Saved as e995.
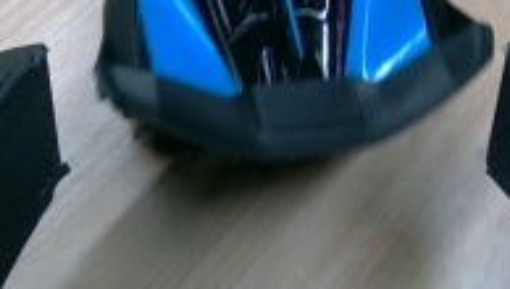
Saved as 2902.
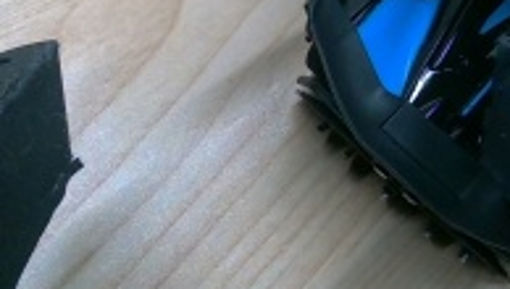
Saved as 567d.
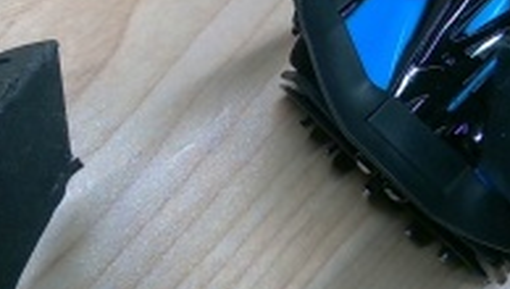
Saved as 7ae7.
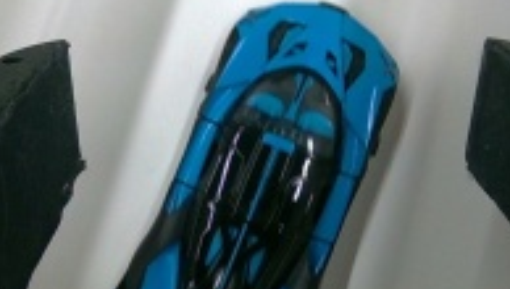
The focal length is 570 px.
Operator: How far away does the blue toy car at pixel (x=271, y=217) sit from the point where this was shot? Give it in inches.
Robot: 7.8
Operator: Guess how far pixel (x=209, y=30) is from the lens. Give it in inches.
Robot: 9.7
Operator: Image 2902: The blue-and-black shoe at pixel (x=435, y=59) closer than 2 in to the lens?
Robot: No.
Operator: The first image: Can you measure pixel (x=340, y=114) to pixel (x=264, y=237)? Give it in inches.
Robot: 1.4
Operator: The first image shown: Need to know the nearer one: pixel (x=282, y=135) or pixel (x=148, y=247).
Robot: pixel (x=282, y=135)
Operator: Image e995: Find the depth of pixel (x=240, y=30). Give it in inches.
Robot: 4.1
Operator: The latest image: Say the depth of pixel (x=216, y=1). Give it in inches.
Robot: 9.8
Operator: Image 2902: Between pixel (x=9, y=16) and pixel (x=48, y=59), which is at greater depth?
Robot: pixel (x=9, y=16)
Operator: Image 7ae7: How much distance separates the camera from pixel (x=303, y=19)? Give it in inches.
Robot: 8.4
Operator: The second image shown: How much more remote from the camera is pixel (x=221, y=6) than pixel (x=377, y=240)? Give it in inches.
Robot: 0.8
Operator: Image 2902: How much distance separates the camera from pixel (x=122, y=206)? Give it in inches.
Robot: 4.5
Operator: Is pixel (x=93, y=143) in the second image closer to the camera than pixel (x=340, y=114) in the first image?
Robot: No.
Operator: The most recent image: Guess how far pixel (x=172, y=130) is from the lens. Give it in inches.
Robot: 9.5
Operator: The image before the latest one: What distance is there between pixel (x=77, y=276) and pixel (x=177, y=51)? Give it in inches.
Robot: 2.2
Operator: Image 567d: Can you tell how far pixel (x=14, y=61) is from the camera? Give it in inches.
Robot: 3.5
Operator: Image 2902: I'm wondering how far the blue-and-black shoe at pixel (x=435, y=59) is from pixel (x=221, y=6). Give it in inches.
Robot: 2.3
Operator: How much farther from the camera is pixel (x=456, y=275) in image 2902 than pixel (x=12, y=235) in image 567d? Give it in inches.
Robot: 1.5
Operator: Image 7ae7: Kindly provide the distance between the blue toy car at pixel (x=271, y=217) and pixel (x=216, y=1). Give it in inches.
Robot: 4.1
